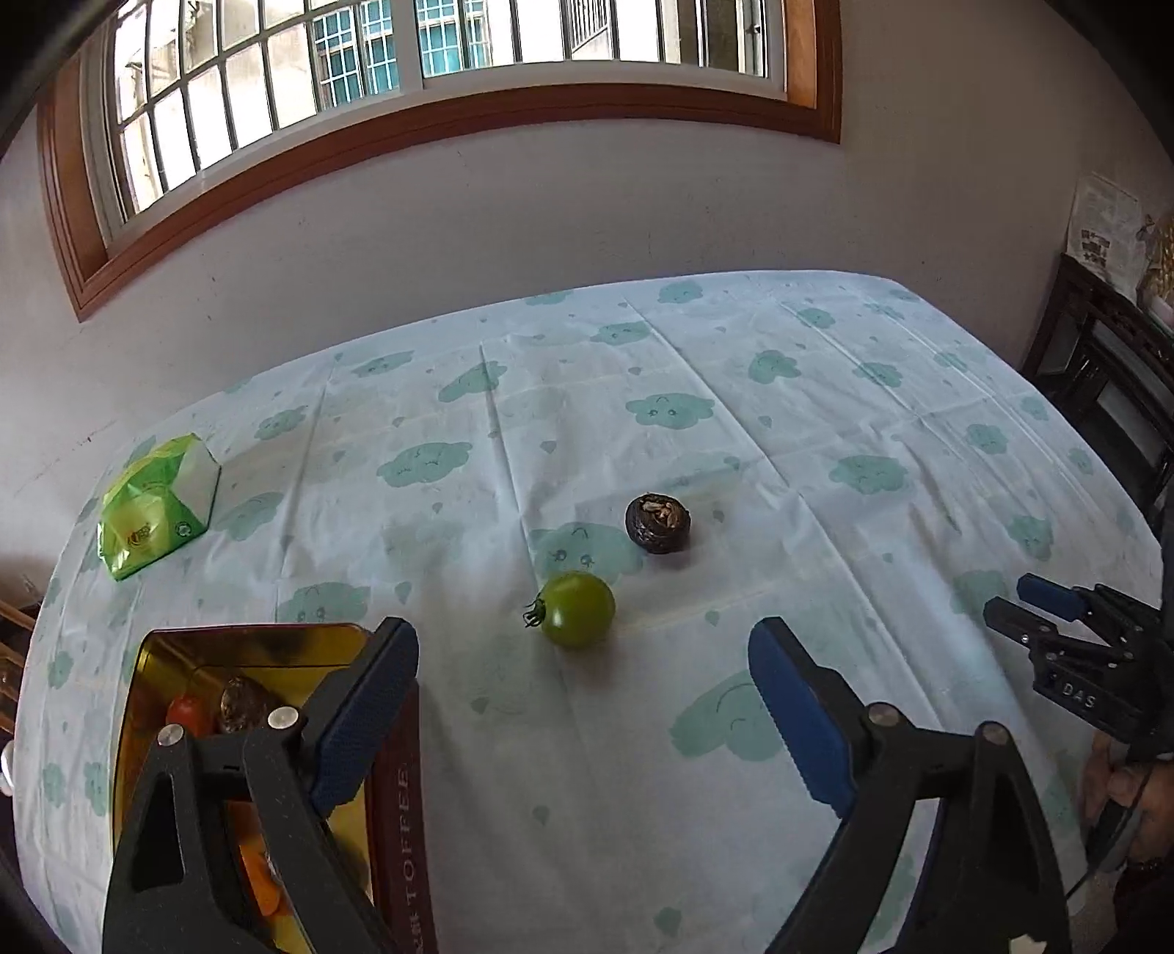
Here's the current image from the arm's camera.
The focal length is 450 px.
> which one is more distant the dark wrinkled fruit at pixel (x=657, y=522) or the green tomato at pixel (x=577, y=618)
the dark wrinkled fruit
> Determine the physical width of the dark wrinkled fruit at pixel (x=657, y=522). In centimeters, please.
3.6 cm
